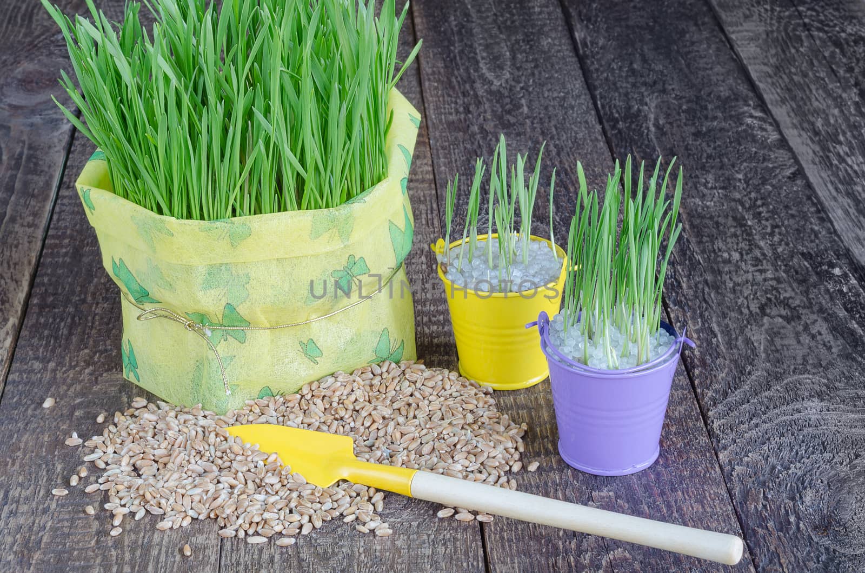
What's the minimum gripper opening that fits around the purple metal bucket seen at column 609, row 407, in cm? 7.0 centimetres
How far is the gold cord tie seen at column 210, row 328 from where the picture was taken, in cm? 62.9 centimetres
How long is it, the yellow trowel seen at column 477, row 497, in cm? 20.7 centimetres
